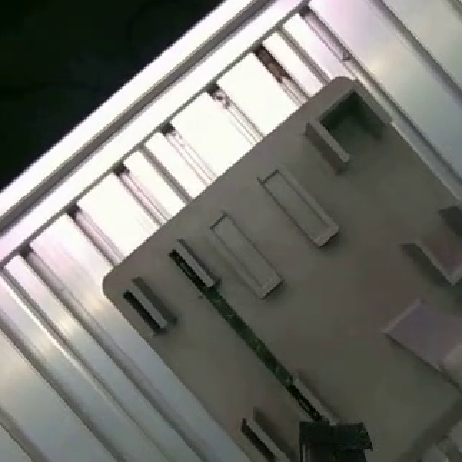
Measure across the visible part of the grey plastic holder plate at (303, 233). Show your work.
Actual size ~ 21.7 cm
Edge pixels: (222, 177), (443, 434)
Size in the image = sqrt((443 - 222)**2 + (434 - 177)**2) = 339 px
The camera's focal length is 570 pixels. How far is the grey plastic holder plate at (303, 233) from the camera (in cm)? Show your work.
Depth = focal length * actual size / size in the image = 570 * 21.7 / 339 = 36.5 cm
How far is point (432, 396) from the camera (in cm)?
36.1
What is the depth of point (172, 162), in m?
0.366
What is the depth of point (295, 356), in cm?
35.7
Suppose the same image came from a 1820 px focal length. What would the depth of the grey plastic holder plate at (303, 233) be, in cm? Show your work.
Depth = focal length * actual size / size in the image = 1820 * 21.7 / 339 = 116.5 cm
